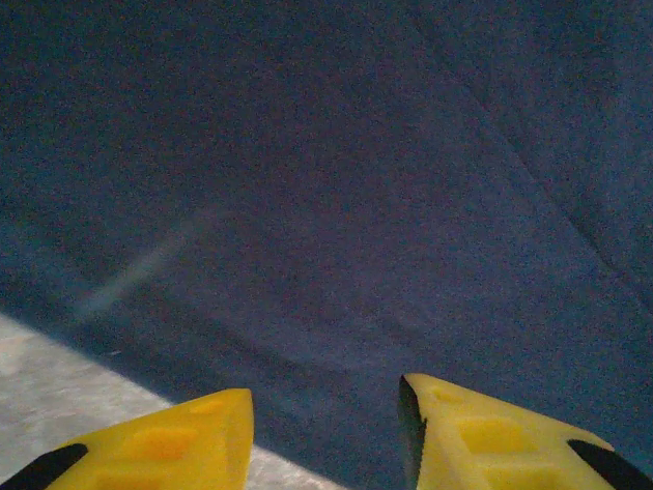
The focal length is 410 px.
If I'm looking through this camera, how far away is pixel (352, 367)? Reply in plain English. Pixel (352, 367) sits about 15.1 cm away.
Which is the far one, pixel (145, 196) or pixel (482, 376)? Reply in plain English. Pixel (482, 376) lies farther out.
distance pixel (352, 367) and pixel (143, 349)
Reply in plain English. 7.3 cm or so.
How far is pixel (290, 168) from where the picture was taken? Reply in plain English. It's about 12.3 cm away.
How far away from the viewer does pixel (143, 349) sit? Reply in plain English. 13.0 cm, roughly.
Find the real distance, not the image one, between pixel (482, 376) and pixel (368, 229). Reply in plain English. approx 8.3 cm
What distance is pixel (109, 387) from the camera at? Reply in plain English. Pixel (109, 387) sits about 13.2 cm away.
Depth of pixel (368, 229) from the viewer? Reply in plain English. It's 13.5 cm away.
